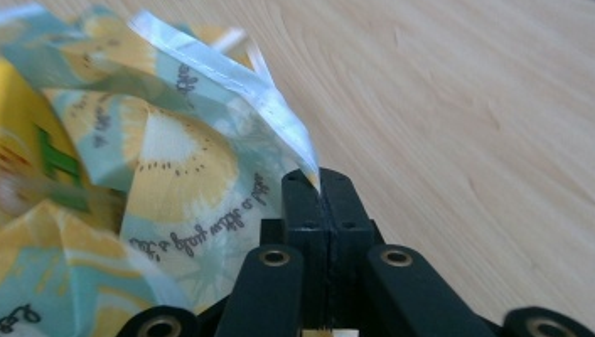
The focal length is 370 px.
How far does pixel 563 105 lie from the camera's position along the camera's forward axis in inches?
10.63

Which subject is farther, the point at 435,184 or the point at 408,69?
the point at 408,69

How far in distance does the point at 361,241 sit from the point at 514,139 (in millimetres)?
220

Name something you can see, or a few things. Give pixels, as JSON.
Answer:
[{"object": "bag", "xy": [177, 167]}]

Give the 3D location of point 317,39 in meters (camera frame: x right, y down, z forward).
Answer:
(0.016, -0.101, 0.291)

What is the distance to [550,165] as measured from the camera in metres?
0.24

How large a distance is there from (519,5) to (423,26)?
95mm

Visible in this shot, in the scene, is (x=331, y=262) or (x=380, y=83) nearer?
(x=331, y=262)

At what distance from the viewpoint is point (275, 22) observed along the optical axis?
0.30 meters

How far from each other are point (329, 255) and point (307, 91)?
19.5 centimetres

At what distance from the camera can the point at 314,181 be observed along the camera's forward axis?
10.5cm

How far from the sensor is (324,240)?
0.08 metres

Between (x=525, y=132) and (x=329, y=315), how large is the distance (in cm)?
23.5

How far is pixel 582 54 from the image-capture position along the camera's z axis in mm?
299

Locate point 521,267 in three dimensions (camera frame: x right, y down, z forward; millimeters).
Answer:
(123, 54, 206)

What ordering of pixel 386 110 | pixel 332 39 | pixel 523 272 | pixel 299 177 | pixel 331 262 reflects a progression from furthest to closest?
1. pixel 332 39
2. pixel 386 110
3. pixel 523 272
4. pixel 299 177
5. pixel 331 262

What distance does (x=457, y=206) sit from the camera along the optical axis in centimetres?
22.3

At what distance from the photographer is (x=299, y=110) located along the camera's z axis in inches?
9.96
